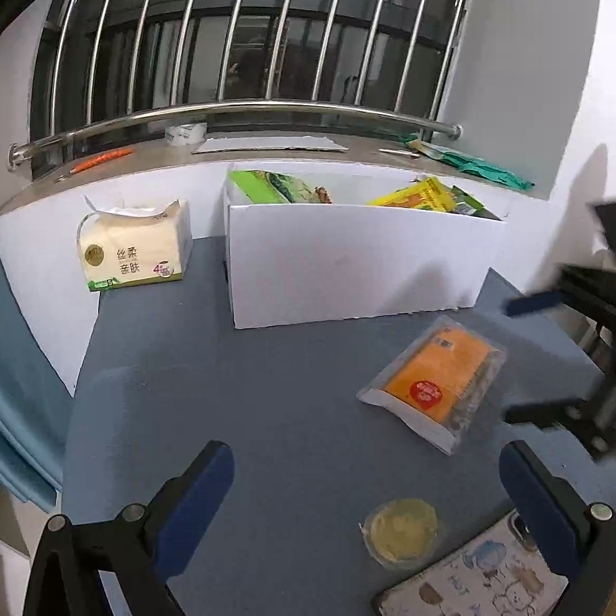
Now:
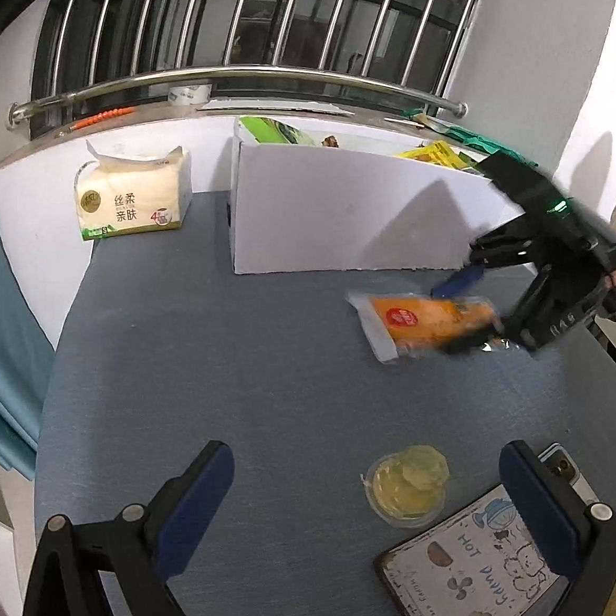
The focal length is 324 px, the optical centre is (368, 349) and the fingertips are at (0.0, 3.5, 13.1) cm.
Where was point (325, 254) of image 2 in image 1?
[321, 305]
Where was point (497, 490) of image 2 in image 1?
[487, 532]
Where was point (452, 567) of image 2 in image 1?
[442, 604]
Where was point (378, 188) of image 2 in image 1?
[368, 240]
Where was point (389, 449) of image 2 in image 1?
[384, 499]
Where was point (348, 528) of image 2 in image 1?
[346, 571]
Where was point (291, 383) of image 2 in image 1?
[290, 440]
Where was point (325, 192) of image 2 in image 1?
[316, 248]
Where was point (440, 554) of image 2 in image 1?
[431, 594]
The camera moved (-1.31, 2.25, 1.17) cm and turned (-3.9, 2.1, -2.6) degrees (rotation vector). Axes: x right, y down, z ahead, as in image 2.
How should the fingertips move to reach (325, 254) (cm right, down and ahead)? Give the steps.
Match in image 1: (321, 305)
Lens distortion: too large to triangulate
Depth: about 28.4 cm
Right of the camera: about -3.9 cm
Down from the camera: about -8.7 cm
From the fingertips = (right, down, depth) - fingertips = (-3.9, -8.7, 28.4) - (0.0, 3.5, 13.1) = (-3.9, -12.2, 15.3) cm
Between the fingers? no
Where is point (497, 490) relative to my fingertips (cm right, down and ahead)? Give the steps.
Match in image 1: (487, 532)
Lens distortion: too large to triangulate
Depth: about 16.7 cm
Right of the camera: about 7.6 cm
Down from the camera: about 8.3 cm
From the fingertips = (right, down, depth) - fingertips = (7.6, 8.3, 16.7) - (0.0, 3.5, 13.1) = (7.6, 4.8, 3.6) cm
Between the fingers? no
